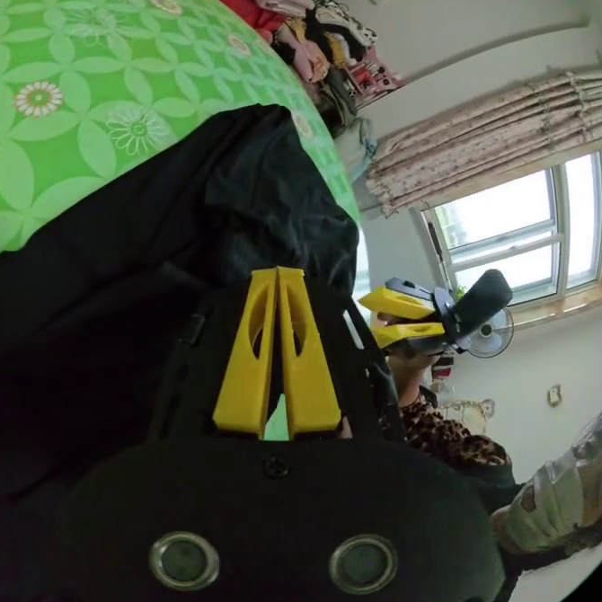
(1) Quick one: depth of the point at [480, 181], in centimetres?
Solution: 171.6 centimetres
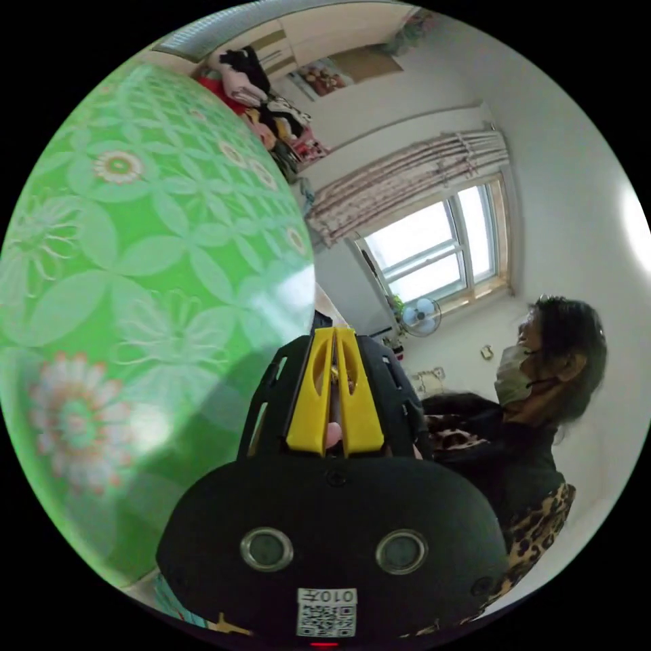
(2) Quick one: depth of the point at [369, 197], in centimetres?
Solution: 177.3 centimetres
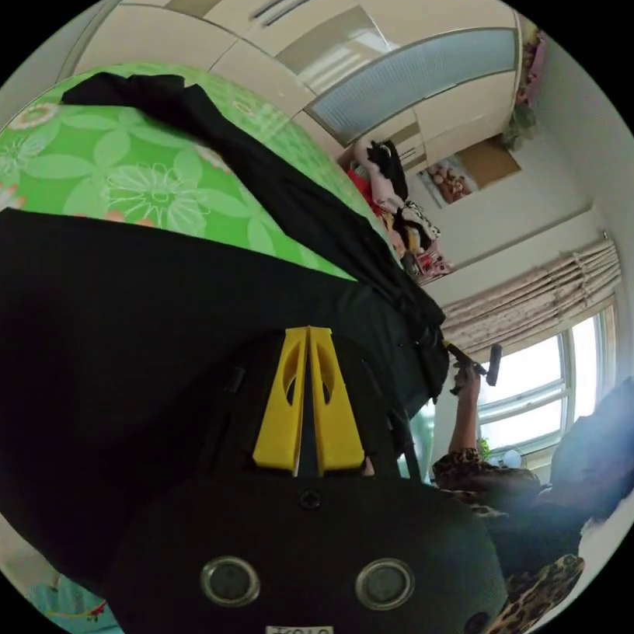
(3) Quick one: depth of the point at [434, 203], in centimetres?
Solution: 220.2 centimetres
